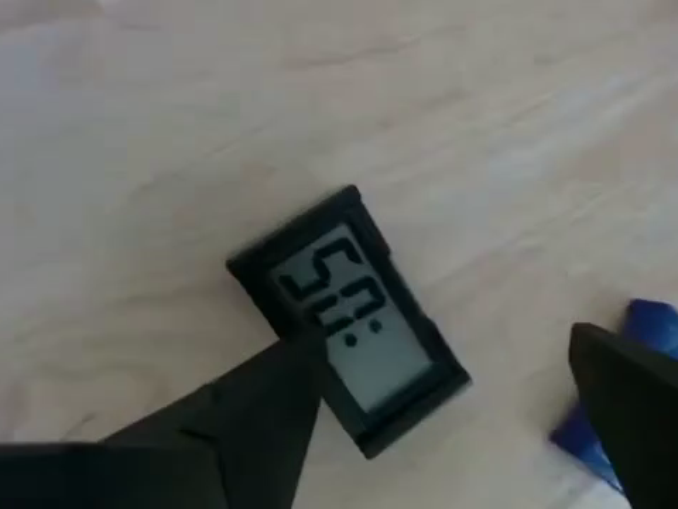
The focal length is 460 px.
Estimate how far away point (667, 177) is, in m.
0.175
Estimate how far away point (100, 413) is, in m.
0.105
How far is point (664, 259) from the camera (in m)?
0.178
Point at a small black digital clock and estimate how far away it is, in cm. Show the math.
Position in the image: (318, 276)
Opposite edges: (288, 223), (428, 414)
Size in pixels = √((428 − 288)² + (414 − 223)²) = 237 px
Physical size ≈ 6.1 cm
Depth = focal length × physical size ÷ size in pixels = 460 × 6.1 ÷ 237 = 11.8 cm
